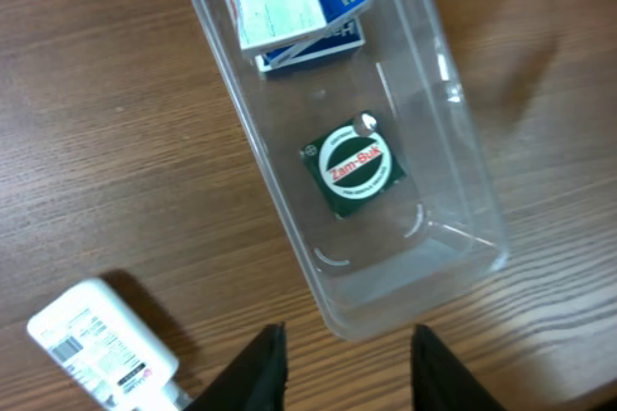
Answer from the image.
Someone wants to drag the white bottle to the green Zam-Buk box at pixel [348, 160]. Do they drag it right or left in the picture?
Answer: right
For reaching the white bottle, does the green Zam-Buk box at pixel [348, 160] go up or down in the picture?
Answer: down
